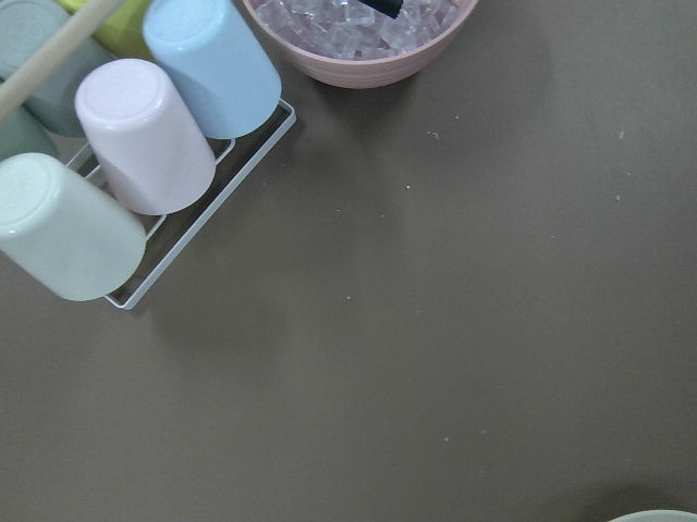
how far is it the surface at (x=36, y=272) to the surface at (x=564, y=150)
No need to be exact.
424 millimetres
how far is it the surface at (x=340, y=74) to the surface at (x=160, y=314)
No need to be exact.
249 millimetres
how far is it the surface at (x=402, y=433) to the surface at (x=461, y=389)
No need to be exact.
59 millimetres
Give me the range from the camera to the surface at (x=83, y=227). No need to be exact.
307 millimetres
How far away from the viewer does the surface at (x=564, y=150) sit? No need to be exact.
451 millimetres
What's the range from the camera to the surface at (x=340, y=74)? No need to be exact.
394 millimetres
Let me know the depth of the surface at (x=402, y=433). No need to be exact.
405 millimetres
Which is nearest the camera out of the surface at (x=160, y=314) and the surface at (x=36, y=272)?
The surface at (x=36, y=272)
